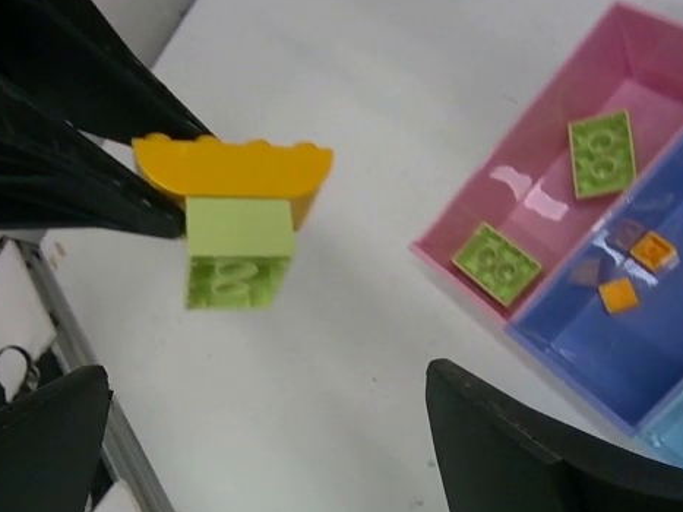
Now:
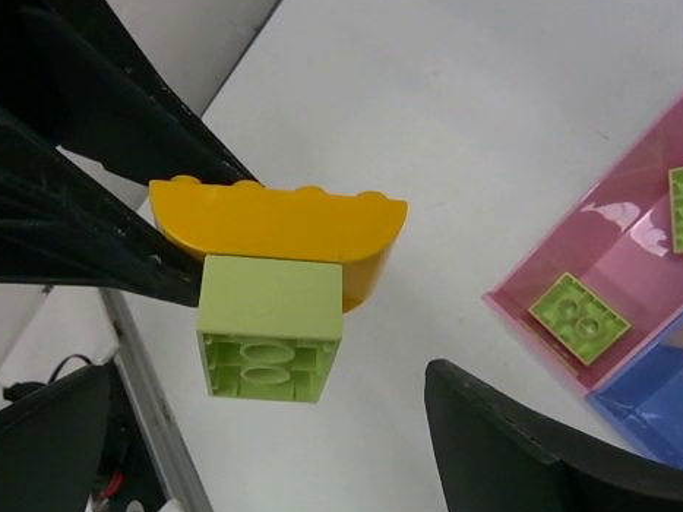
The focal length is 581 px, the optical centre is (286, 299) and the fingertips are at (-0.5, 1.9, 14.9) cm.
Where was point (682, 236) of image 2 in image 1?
[582, 183]
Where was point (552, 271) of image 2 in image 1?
[470, 222]
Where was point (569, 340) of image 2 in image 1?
[490, 285]
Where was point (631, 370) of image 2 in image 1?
[541, 304]
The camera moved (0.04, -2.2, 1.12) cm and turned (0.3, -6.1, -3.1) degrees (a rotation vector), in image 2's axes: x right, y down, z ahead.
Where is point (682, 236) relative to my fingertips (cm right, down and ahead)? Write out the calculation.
Match in image 1: (582, 183)
Lens distortion: small
Corrected for the turn = (582, 183) rotated by (-0.3, 6.1, 3.1) degrees = (671, 198)
Disparity in y = 198 - 236 = -38 px
Pixels from centre = 198 - 299 = -101 px
Depth = (focal length * move down - pixels from centre * move ahead) / disparity = (581 * (-2.2) - (-101) * 1.12) / (-38) = (-1278.2 - (-113.12)) / (-38) = -1165.08 / (-38) = 30.7 cm
Right of the camera: about 21.2 cm
Down from the camera: about -3.4 cm
Offset = (right, down, depth) - fingertips = (21.2, -3.4, 30.7) - (-0.5, 1.9, 14.9) = (21.7, -5.3, 15.8) cm
Between the fingers? no
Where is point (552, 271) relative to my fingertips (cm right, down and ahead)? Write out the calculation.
Match in image 1: (470, 222)
Lens distortion: small
Corrected for the turn = (470, 222) rotated by (-0.3, 6.1, 3.1) degrees = (545, 234)
Disparity in y = 234 - 271 = -37 px
Pixels from centre = 234 - 299 = -65 px
Depth = (focal length * move down - pixels from centre * move ahead) / disparity = (581 * (-2.2) - (-65) * 1.12) / (-37) = (-1278.2 - (-72.8)) / (-37) = -1205.4 / (-37) = 32.6 cm
Right of the camera = (x - centre x) * depth / focal length = (552 - 286) * 32.6 / 581 = 14.9 cm
Down from the camera = (y - centre y) * depth / focal length = (271 - 299) * 32.6 / 581 = -1.6 cm
Offset = (right, down, depth) - fingertips = (14.9, -1.6, 32.6) - (-0.5, 1.9, 14.9) = (15.4, -3.5, 17.7) cm
Between the fingers? no
